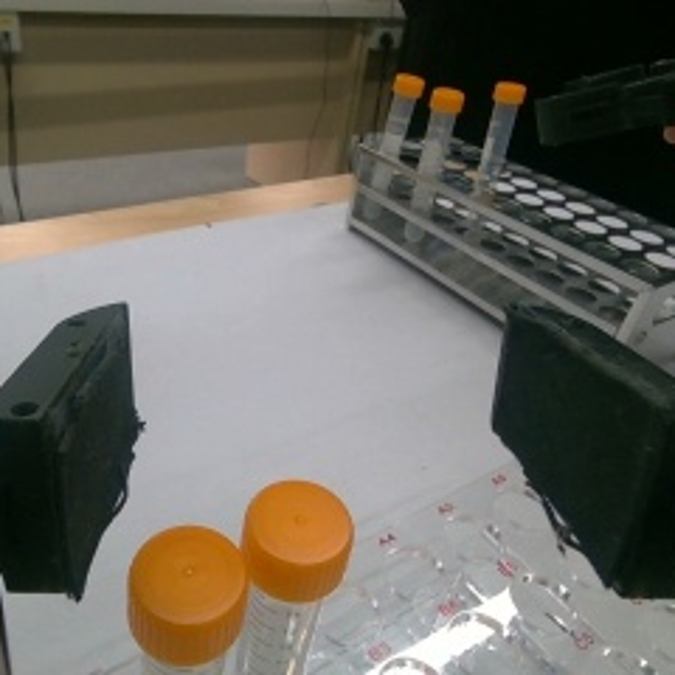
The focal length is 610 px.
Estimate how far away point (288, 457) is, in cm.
29.7
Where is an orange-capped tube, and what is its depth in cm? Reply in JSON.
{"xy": [296, 538], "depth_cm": 11.5}
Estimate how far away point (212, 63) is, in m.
1.613
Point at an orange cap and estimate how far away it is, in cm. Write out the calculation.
Position in the image: (189, 583)
Edge pixels: (130, 596), (246, 596)
Size in the image = 246 - 130 = 116 px
True size ~ 1.9 cm
Distance from the camera = focal length * true size / size in the image = 610 * 1.9 / 116 = 10.0 cm
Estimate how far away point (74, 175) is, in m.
2.376
